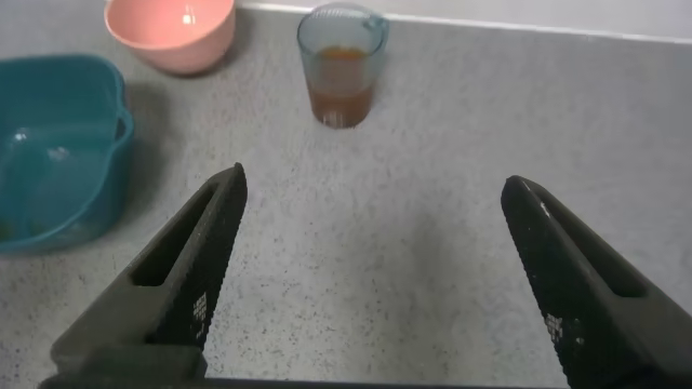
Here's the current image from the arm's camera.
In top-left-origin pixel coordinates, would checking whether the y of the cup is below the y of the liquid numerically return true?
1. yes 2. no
1.
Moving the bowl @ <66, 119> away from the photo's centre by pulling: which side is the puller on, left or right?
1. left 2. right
1.
